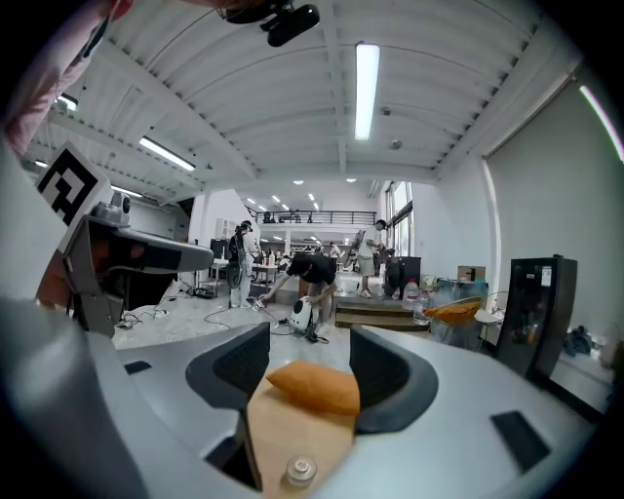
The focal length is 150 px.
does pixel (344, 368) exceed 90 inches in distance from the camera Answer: no
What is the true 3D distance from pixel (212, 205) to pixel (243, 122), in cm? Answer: 246.6 centimetres
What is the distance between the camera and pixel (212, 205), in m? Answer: 3.299 metres, roughly.
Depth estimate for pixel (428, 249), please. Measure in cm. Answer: That's 262.0 centimetres.
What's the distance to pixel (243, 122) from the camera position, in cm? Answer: Roughly 154.4 centimetres.
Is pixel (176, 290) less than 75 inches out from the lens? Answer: no
